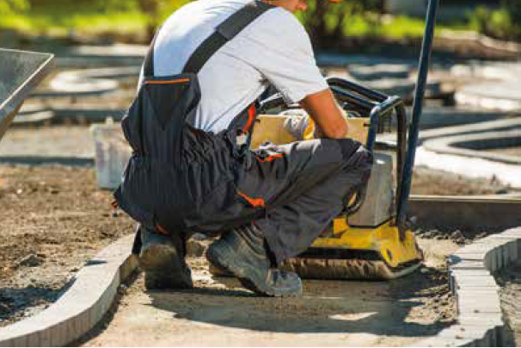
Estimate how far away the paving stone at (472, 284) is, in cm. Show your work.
Edges: (452, 283), (498, 286)
Actual span ≈ 19.6 cm
Span in pixels = sqrt((498 - 452)^2 + (286 - 283)^2) = 46 px
Focal length ≈ 2580 px
Depth = focal length * actual span / span in pixels = 2580 * 19.6 / 46 = 1099.3 cm
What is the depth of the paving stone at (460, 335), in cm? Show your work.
Edges: (435, 336), (495, 335)
Actual span ≈ 21.6 cm
Span in pixels = sqrt((495 - 435)^2 + (336 - 335)^2) = 60 px
Depth = focal length * actual span / span in pixels = 2580 * 21.6 / 60 = 928.8 cm
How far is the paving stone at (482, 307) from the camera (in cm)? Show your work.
Edges: (457, 307), (500, 308)
Actual span ≈ 17.1 cm
Span in pixels = sqrt((500 - 457)^2 + (308 - 307)^2) = 43 px
Depth = focal length * actual span / span in pixels = 2580 * 17.1 / 43 = 1026.0 cm
